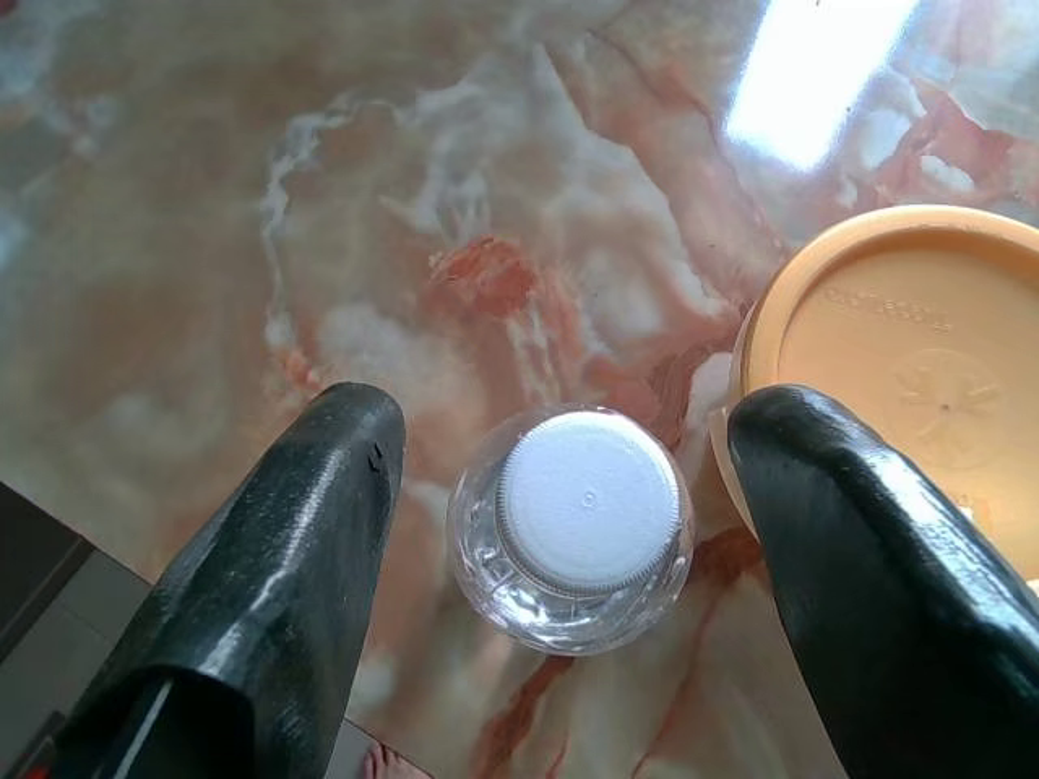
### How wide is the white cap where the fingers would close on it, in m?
0.026 meters

